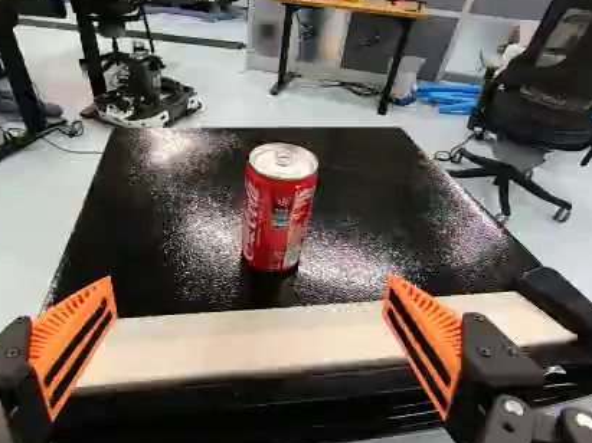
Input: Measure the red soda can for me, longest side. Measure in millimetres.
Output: around 113 mm
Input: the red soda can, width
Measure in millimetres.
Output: around 54 mm
